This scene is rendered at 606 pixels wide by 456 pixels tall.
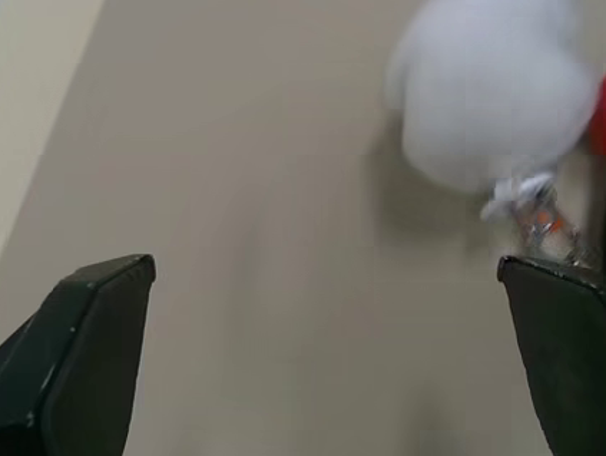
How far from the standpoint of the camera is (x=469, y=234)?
17.4cm

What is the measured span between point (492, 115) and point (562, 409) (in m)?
0.09

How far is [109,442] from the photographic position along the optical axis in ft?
0.25

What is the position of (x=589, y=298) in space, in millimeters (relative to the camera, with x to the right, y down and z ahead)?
(39, 10, 78)

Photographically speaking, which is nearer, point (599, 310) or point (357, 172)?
point (599, 310)

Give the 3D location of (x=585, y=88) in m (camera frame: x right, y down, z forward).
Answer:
(0.073, -0.036, 0.147)

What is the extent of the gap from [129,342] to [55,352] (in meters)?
0.02

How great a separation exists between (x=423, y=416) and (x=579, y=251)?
6.1cm

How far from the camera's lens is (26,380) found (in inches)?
2.43

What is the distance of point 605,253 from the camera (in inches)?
5.97

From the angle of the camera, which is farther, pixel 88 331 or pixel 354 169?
pixel 354 169

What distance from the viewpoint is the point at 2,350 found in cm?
6.6

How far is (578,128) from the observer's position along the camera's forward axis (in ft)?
0.49

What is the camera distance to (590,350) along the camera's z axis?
7.7 cm

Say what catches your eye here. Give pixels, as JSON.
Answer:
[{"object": "pom-pom", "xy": [496, 79]}]

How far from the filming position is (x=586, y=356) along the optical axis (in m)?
0.08

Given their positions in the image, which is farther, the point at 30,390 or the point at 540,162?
the point at 540,162
